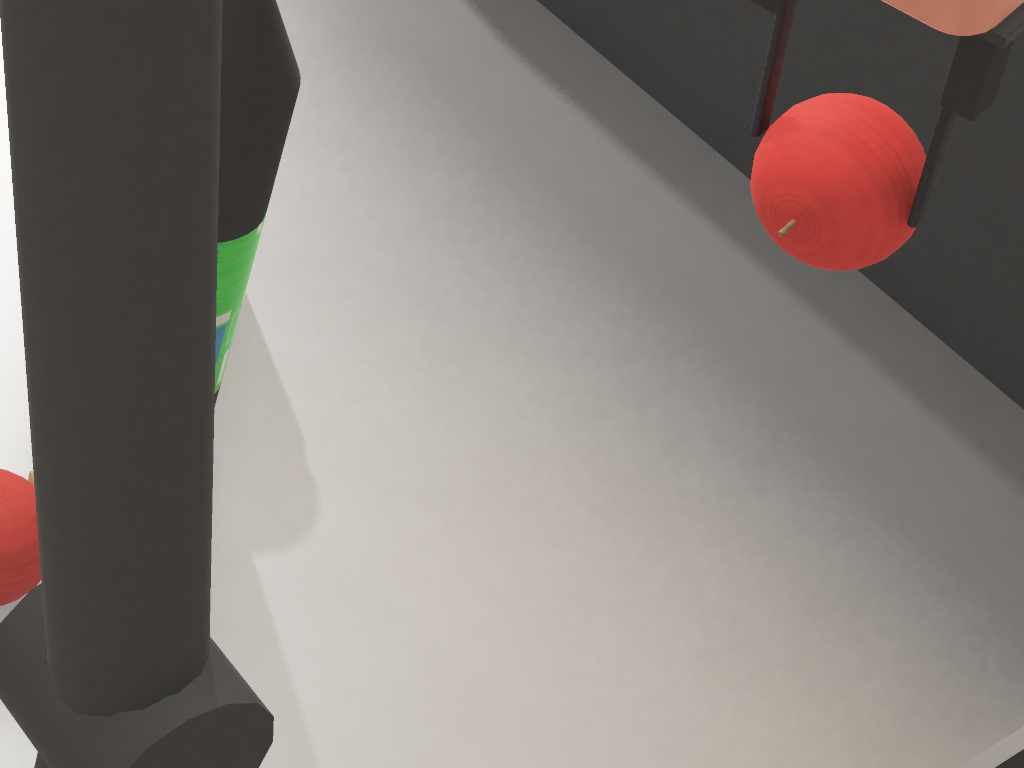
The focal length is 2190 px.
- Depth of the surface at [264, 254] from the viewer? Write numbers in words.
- one hundred thirty-four centimetres
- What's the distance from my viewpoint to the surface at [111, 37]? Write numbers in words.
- fifty-six centimetres
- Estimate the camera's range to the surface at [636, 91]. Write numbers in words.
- one hundred sixty-two centimetres
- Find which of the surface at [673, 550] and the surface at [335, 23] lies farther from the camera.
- the surface at [335, 23]
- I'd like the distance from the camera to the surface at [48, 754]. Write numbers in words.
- eighty centimetres
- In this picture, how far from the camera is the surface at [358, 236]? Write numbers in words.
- one hundred thirty-nine centimetres
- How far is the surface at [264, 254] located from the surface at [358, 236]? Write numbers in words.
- seven centimetres
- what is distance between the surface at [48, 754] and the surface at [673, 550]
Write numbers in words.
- fifty-one centimetres
